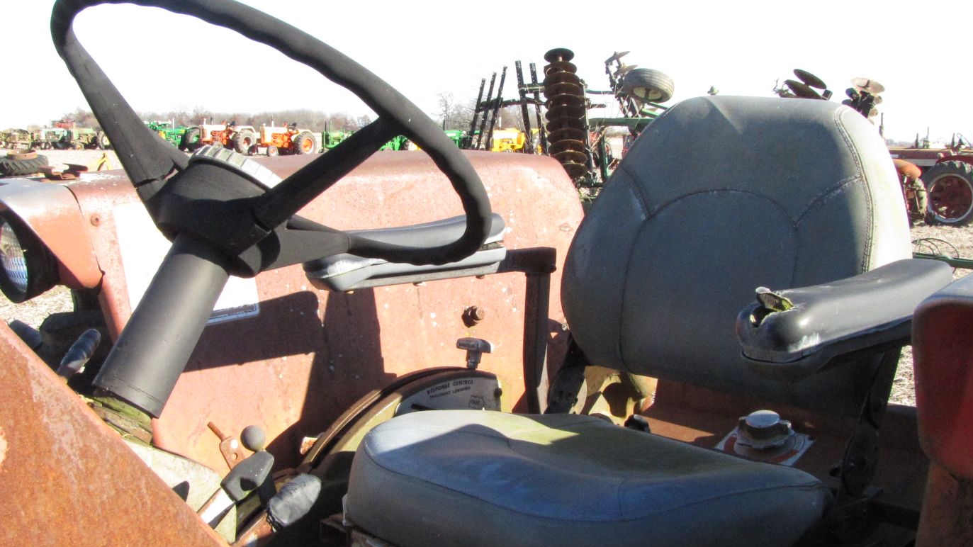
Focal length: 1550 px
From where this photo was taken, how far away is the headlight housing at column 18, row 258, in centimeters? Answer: 190.0
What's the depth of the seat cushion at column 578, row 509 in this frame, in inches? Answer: 60.3
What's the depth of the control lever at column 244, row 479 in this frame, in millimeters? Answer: 1843
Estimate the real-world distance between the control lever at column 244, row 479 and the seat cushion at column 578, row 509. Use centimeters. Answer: 48.2
